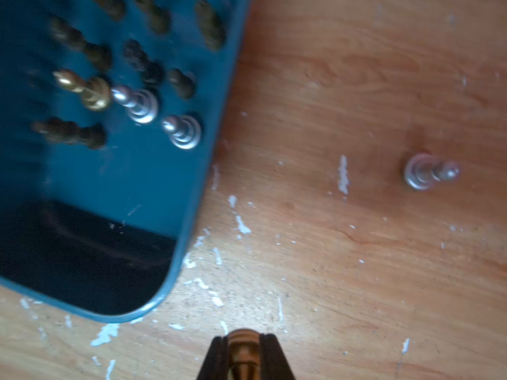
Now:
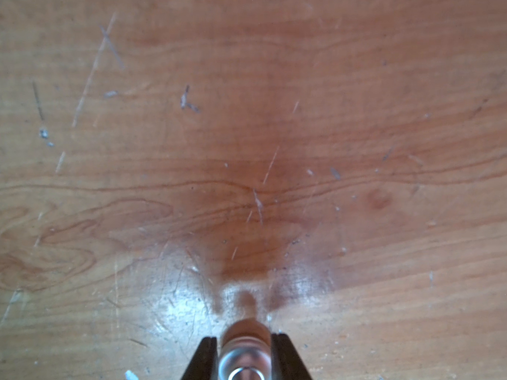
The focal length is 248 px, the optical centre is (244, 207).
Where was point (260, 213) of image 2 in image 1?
[462, 87]
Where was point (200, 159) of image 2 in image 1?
[445, 48]
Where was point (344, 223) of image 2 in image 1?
[505, 110]
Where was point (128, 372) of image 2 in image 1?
[344, 156]
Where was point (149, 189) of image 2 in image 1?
[413, 54]
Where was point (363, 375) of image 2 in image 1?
[481, 219]
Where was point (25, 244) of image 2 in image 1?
[336, 58]
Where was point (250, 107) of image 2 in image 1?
[480, 32]
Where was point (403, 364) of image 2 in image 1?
out of view
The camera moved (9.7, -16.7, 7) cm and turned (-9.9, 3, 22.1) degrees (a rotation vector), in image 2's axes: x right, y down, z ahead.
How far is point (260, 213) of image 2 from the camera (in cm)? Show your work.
Match in image 1: (462, 87)
Lens distortion: small, but non-square pixels can throw off triangulation
Depth by eye ≈ 9.7 cm
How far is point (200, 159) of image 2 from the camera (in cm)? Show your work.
Match in image 1: (445, 48)
Lens distortion: small, but non-square pixels can throw off triangulation
Depth by eye ≈ 9.1 cm
